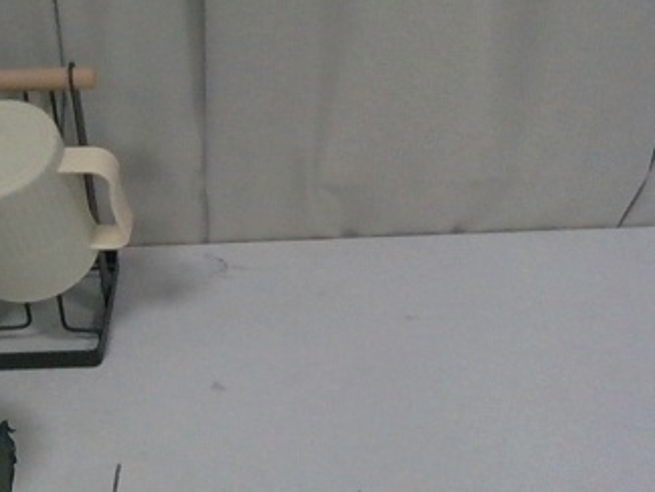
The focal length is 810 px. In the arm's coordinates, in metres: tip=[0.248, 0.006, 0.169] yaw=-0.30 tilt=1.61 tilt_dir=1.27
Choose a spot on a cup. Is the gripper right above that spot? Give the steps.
Cup: pixel (3, 175)
Going straight down, the gripper lands: below the image
Offset right in the image ≈ -0.138 m
Offset up in the image ≈ 0.310 m
Image right, in the arm's axes = (cos(yaw), sin(yaw)) = (cos(-0.30), sin(-0.30)) = (0.955, -0.296)
Image up, in the arm's axes = (-sin(yaw), cos(yaw)) = (0.296, 0.955)
Move = offset right · image right + offset up · image up = -0.138 · (0.955, -0.296) + 0.310 · (0.296, 0.955) = (-0.040, 0.337) m
Target = tip + move = (0.248, 0.006) + (-0.040, 0.337) = (0.208, 0.343) m
Length of the move = √((-0.040)² + 0.337²) = 0.339 m
Lined up (within 0.02 m)? 0.339 ≥ 0.02, so no
